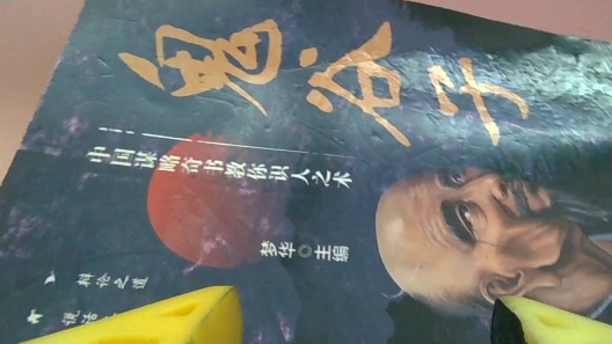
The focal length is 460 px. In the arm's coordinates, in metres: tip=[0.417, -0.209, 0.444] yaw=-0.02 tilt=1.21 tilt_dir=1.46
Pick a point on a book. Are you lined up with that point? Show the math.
Book: at (385, 166)
Spot straight below the gripper: (355, 339)
Gap right in the image: about 0.006 m
Gap up in the image: about 0.047 m
Image right, in the arm's axes = (cos(yaw), sin(yaw)) = (cos(-0.02), sin(-0.02)) = (1.000, -0.020)
Image up, in the arm's axes = (-sin(yaw), cos(yaw)) = (0.020, 1.000)
Move = gap right * image right + gap up * image up = 0.006 * (1.000, -0.020) + 0.047 * (0.020, 1.000) = (0.007, 0.047) m
Goal = tip + move = (0.417, -0.209) + (0.007, 0.047) = (0.424, -0.162) m
Distance to move = sqrt(0.007^2 + 0.047^2) = 0.048 m
Lined up (within 0.02 m)? 0.048 >= 0.02, so no
